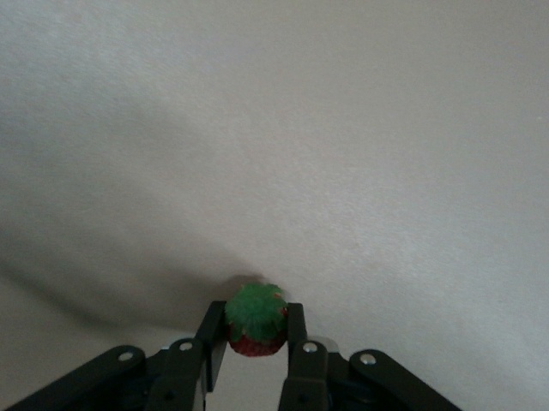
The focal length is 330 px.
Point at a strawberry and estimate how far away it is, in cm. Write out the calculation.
Location: (256, 312)
Edges: (256, 284), (256, 355)
Span in pixels = 355 - 284 = 71 px
Real span ≈ 3.0 cm
Depth = focal length * real span / span in pixels = 330 * 3.0 / 71 = 13.9 cm
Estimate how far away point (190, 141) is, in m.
0.149
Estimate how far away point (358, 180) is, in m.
0.167
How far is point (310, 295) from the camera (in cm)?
16.8
